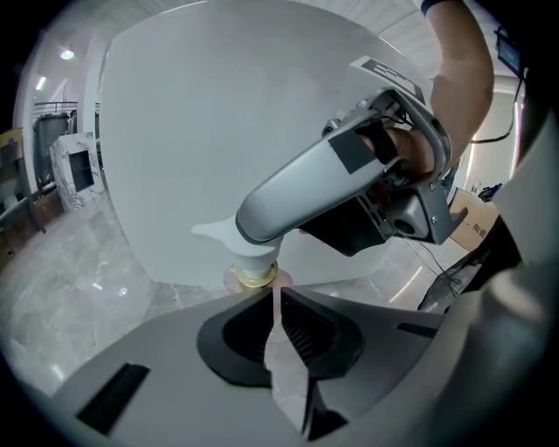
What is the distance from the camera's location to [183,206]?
0.185 m

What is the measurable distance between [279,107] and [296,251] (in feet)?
0.815

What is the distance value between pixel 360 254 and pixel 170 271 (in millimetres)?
475

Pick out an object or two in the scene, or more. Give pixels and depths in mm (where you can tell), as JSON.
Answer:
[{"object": "gold collar", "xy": [256, 284]}, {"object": "bathtub wall", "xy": [219, 114], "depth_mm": 130}]

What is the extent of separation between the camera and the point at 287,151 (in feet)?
0.554

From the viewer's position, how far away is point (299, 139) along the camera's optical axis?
0.531ft

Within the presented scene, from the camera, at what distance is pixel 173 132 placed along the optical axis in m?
0.127

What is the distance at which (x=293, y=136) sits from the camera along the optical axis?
0.522 feet

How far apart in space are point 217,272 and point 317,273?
24.4 cm

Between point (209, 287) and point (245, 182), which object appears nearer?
point (245, 182)

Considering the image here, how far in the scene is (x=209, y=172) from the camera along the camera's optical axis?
167 millimetres

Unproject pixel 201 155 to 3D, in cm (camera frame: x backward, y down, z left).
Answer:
(-15.3, -9.2, 10.4)

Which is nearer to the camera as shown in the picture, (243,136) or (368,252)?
(243,136)

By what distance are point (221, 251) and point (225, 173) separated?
148 millimetres

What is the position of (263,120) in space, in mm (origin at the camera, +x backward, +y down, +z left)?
(-143, -132, 19)

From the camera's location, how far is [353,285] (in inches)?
13.41

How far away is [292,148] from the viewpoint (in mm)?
168

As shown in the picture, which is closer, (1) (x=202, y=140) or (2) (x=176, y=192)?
(1) (x=202, y=140)
